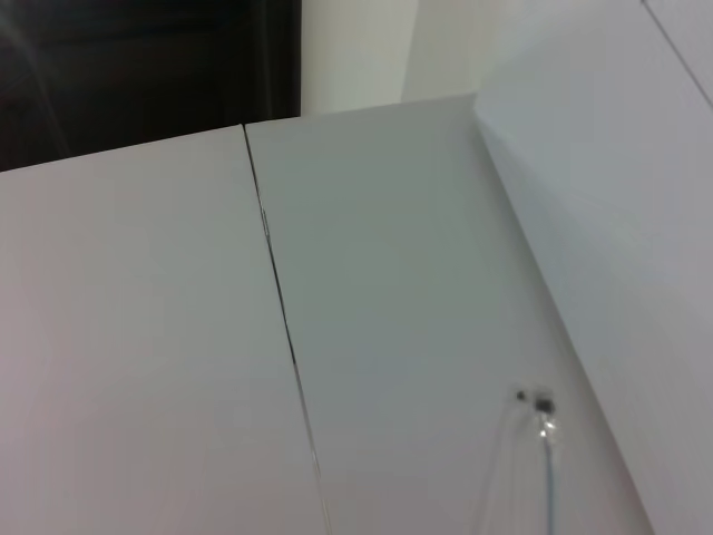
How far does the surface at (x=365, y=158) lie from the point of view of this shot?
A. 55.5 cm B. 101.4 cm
B.

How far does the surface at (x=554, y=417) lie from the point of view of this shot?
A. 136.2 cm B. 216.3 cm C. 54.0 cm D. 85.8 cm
D.

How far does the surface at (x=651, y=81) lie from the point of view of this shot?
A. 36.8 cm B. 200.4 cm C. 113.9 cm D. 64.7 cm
D.

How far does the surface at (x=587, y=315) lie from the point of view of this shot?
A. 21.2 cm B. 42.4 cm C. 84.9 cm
C.

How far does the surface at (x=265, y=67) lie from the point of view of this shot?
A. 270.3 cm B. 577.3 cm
A.

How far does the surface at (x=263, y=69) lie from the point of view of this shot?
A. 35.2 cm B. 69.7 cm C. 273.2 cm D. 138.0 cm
C.

